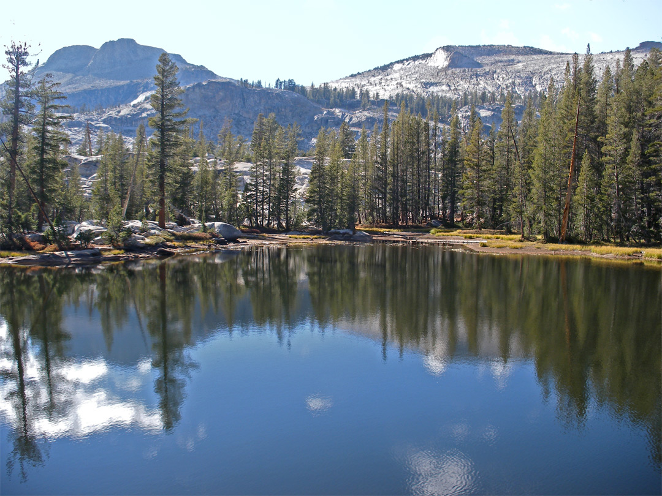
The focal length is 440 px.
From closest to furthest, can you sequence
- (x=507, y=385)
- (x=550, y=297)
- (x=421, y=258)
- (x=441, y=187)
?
(x=507, y=385), (x=550, y=297), (x=421, y=258), (x=441, y=187)

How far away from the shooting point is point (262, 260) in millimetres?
34281

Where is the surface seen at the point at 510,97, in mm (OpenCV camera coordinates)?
(25327, -21257, 62188)

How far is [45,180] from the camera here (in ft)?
118

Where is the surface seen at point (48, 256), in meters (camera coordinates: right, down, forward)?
(-19.35, 0.61, 30.11)

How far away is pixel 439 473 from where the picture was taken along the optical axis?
22.1 ft

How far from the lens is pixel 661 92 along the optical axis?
35.7 meters

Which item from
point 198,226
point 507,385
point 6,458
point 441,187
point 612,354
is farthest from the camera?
point 441,187

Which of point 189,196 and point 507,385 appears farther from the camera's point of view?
point 189,196

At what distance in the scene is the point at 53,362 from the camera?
11391 millimetres

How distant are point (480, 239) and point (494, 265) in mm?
23854

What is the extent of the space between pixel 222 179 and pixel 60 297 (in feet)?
189

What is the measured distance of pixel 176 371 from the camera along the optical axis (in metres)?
10.9

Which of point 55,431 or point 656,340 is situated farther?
point 656,340

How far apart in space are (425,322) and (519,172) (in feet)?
131

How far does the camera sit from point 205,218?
60906 millimetres

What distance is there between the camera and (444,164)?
73.6 metres

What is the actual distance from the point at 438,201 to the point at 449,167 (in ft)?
27.1

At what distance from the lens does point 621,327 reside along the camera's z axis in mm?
14328

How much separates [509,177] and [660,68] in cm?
2182

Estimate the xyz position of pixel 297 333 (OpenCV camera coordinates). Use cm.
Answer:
(-108, 276, 1423)

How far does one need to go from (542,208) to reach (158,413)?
1664 inches
